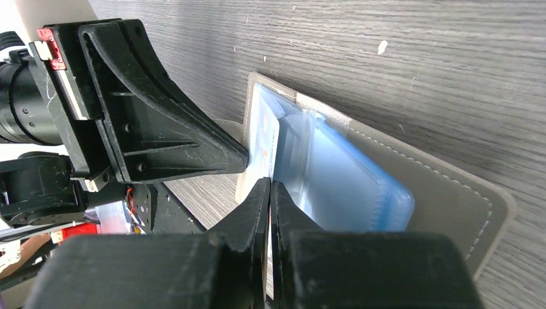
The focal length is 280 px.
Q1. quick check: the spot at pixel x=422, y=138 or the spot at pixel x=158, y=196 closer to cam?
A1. the spot at pixel x=422, y=138

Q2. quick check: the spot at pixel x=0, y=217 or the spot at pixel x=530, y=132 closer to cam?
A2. the spot at pixel x=530, y=132

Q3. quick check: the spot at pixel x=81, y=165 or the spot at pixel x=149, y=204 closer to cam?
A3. the spot at pixel x=81, y=165

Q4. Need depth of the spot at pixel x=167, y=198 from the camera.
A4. 13.5 inches

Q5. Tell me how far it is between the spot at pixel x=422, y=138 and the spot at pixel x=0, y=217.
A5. 16.5 inches

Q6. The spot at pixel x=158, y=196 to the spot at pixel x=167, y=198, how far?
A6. 1.3 inches

